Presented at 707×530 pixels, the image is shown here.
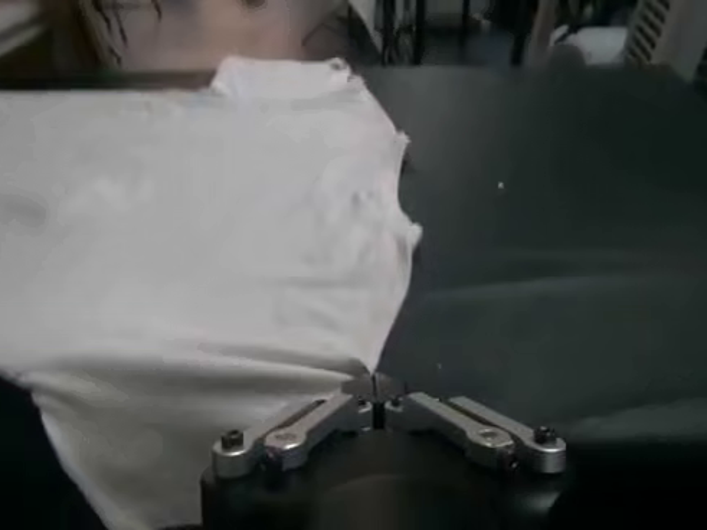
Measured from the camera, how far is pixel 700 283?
1.260ft

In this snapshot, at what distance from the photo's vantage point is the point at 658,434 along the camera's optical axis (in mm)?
281

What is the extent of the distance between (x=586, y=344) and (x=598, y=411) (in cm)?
5.6

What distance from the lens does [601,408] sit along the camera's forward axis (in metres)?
0.30

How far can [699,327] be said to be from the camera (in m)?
0.35

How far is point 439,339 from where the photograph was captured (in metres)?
0.34

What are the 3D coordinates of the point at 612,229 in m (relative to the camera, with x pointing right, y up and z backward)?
(0.243, 0.033, -0.445)

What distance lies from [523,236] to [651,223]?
0.13 m

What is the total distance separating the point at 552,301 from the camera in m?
0.37

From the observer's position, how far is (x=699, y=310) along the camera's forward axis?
1.184 ft

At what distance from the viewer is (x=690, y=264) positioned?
404mm

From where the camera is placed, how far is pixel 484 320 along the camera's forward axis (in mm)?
359

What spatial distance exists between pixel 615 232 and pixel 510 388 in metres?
0.23

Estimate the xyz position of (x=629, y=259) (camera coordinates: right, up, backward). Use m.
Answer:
(0.240, 0.004, -0.410)

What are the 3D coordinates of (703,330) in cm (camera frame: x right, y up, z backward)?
(25.6, -4.8, -34.5)

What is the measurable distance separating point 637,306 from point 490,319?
0.12 m
